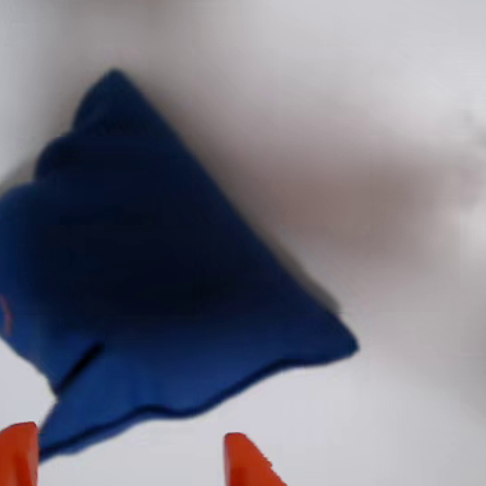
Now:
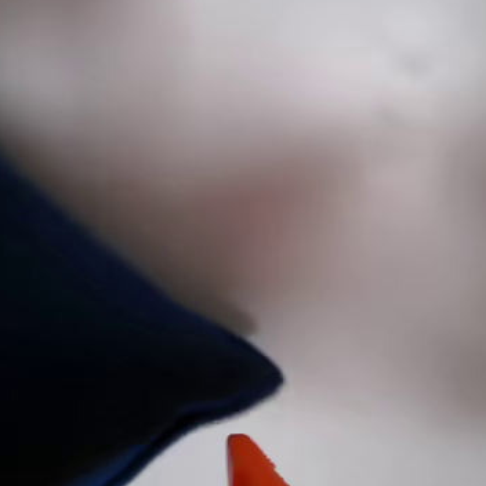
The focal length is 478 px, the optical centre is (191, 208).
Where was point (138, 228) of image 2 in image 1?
[274, 223]
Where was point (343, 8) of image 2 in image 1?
[452, 101]
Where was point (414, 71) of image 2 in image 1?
out of view
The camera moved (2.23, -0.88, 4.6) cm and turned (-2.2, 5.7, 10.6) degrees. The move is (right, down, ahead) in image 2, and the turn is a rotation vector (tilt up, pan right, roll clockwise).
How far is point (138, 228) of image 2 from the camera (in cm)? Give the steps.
Match in image 1: (274, 223)
Lens distortion: small
Corrected for the turn = (274, 223) rotated by (2.2, -5.7, -10.6) degrees = (226, 194)
Parallax in x = 226 - 138 = 88 px
Pixels from centre = 226 - 191 = 35 px
Depth = (focal length * move right - pixels from centre * move ahead) / parallax = (478 * 2.23 - 35 * 4.6) / 88 = (1065.94 - 161) / 88 = 904.94 / 88 = 10.3 cm
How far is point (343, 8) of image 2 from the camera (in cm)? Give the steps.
Match in image 1: (452, 101)
Lens distortion: small
Corrected for the turn = (452, 101) rotated by (2.2, -5.7, -10.6) degrees = (371, 46)
Parallax in y = 46 - 8 = 38 px
Pixels from centre = 46 - 208 = -162 px
Depth = (focal length * move down - pixels from centre * move ahead) / parallax = (478 * (-0.88) - (-162) * 4.6) / 38 = (-420.64 - (-745.2)) / 38 = 324.56 / 38 = 8.5 cm
